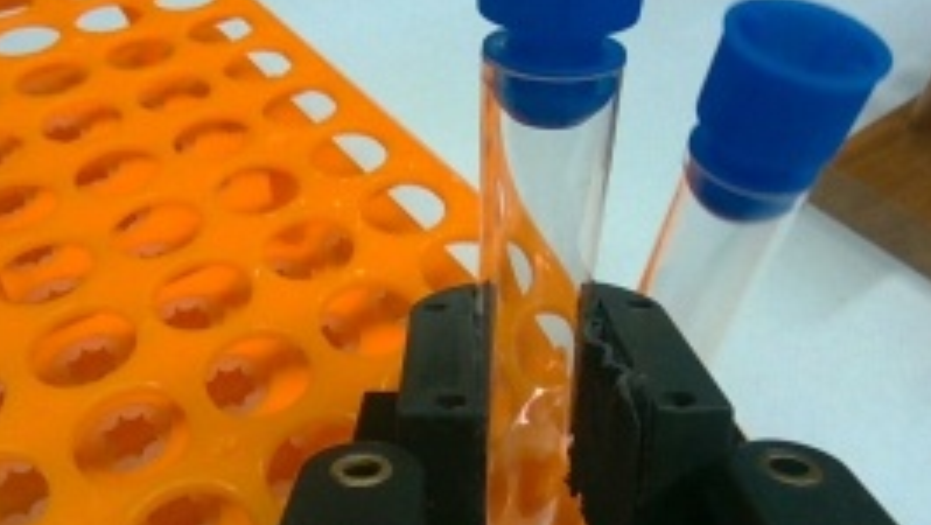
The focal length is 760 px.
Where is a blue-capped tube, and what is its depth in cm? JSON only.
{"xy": [799, 64], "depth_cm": 7.3}
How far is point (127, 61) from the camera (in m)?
0.202
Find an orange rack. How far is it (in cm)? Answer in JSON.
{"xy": [117, 229], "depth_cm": 15.5}
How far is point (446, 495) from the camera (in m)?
0.078
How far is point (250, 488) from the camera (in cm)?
11.8
